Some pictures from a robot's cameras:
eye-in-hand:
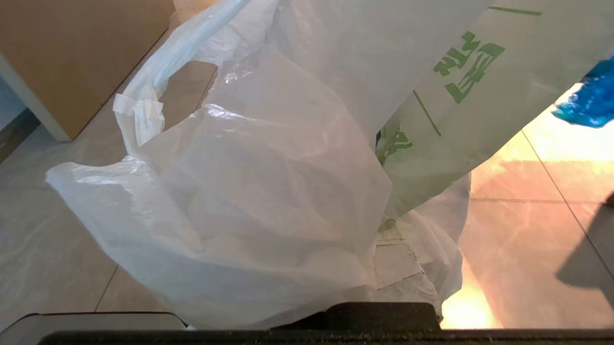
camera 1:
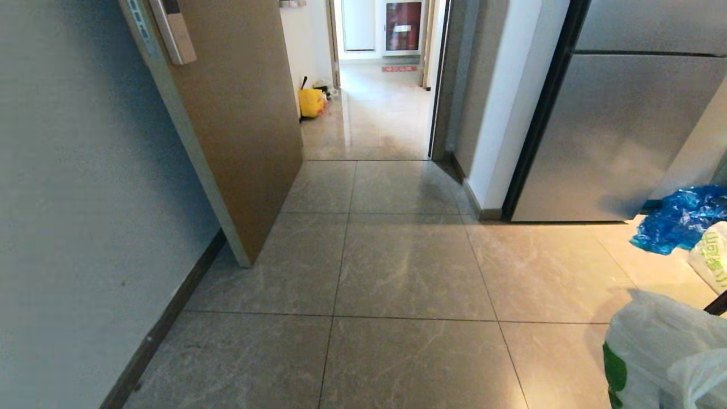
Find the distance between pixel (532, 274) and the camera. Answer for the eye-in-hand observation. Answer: ~73.6 centimeters
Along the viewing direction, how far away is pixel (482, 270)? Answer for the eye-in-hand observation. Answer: ~74.8 centimeters
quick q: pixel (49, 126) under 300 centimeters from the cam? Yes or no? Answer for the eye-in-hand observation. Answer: Yes
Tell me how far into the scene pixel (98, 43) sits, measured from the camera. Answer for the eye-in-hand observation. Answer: ~124.5 centimeters
